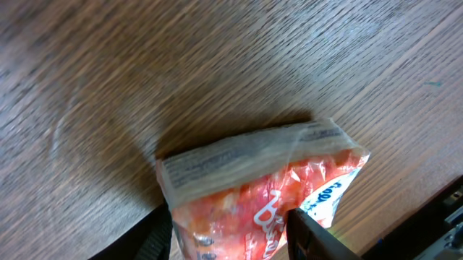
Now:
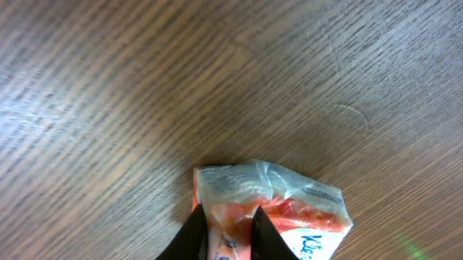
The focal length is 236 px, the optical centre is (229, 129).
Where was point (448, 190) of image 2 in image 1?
hidden
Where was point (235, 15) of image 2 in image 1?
out of view
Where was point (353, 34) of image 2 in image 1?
out of view
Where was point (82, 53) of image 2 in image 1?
out of view
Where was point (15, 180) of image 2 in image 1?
out of view
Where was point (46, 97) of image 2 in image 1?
out of view
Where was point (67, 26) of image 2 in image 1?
out of view
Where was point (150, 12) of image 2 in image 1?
out of view
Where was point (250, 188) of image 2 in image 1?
moved
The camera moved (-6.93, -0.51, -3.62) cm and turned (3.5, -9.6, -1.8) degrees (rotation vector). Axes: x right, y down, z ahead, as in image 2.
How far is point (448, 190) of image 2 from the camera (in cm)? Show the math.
Match in image 1: hidden, so can't triangulate
Depth: about 15.9 cm
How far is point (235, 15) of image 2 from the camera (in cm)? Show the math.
Match in image 1: out of view, so can't triangulate
Depth: about 7.7 cm
